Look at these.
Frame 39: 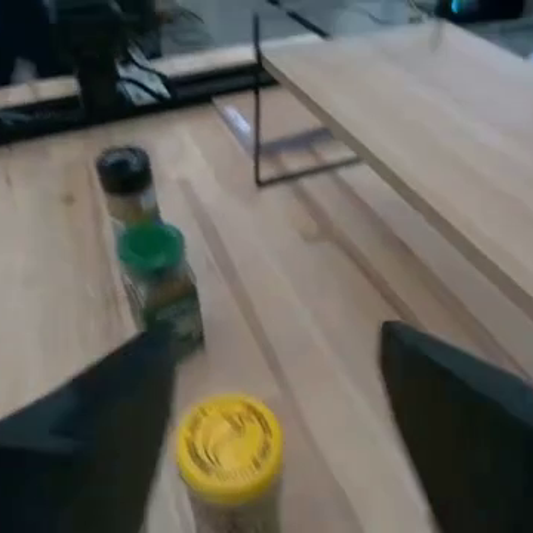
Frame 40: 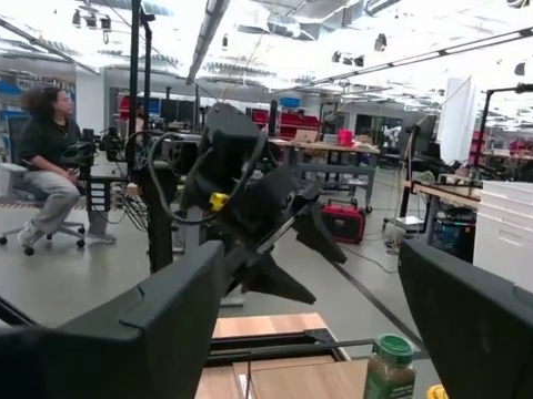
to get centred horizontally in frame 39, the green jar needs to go right.
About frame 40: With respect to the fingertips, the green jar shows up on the right side of the frame.
